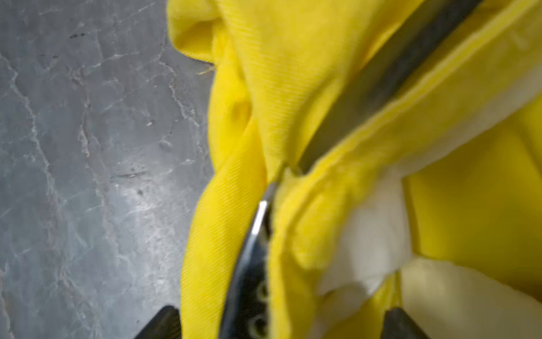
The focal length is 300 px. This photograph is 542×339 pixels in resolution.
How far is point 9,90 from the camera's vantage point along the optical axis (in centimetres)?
18.4

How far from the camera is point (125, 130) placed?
17.5 centimetres

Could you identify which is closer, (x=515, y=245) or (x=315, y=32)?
(x=315, y=32)

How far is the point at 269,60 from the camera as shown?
0.09 metres

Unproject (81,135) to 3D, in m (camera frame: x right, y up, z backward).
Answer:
(-0.107, 0.019, -0.177)

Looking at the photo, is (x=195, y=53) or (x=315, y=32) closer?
(x=315, y=32)

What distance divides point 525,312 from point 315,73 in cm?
10.4

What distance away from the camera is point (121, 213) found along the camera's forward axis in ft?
0.55

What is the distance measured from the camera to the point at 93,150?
17.5 cm

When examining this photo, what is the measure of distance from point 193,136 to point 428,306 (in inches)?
5.26

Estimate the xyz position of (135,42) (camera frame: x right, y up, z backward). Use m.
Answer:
(-0.081, 0.072, -0.182)

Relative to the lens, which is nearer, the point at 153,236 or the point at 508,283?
the point at 508,283

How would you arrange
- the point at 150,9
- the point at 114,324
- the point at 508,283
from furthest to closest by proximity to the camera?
the point at 150,9 > the point at 114,324 > the point at 508,283

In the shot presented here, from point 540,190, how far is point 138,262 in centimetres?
18.7

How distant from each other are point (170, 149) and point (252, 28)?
10.1 centimetres

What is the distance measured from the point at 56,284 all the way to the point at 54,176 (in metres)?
0.05

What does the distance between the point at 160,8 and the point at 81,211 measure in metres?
0.12

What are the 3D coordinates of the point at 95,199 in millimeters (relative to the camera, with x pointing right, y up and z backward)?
(-95, -15, -171)

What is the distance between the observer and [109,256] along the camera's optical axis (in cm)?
16.6

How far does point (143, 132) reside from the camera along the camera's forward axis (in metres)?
0.17

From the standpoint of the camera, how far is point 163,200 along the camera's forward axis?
0.17 metres

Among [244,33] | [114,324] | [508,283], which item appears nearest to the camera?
[244,33]

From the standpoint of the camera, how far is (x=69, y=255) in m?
0.17
